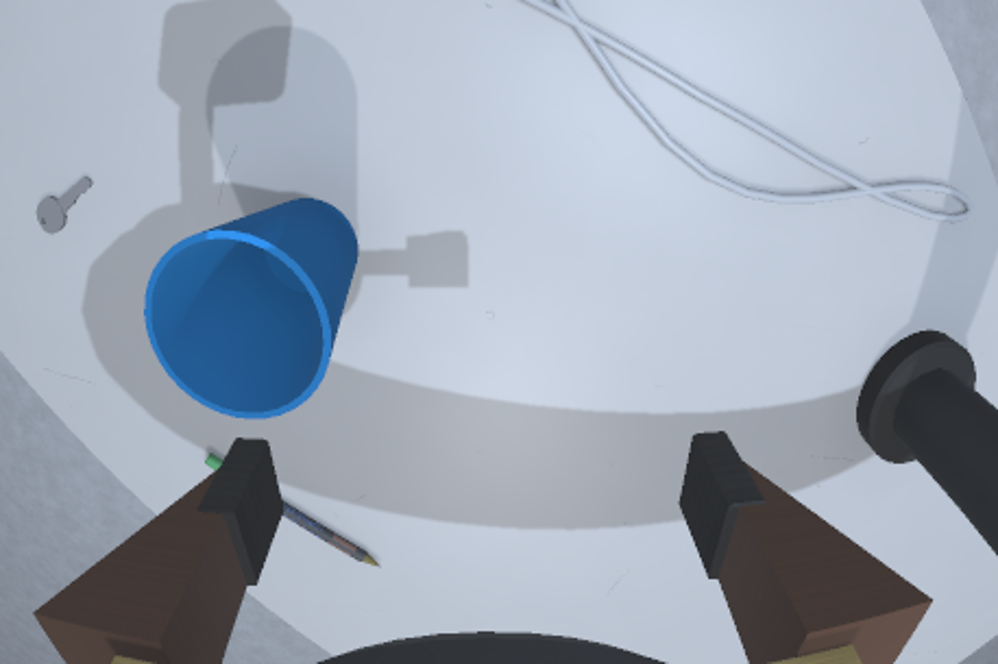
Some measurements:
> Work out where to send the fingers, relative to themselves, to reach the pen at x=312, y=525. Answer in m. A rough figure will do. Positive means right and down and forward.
(-0.11, +0.19, +0.18)
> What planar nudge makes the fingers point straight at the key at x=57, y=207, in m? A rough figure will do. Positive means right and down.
(-0.24, -0.02)
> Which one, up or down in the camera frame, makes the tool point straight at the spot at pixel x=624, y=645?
down
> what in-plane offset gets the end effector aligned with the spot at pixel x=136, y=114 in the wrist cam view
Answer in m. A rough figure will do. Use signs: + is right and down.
(-0.18, -0.07)
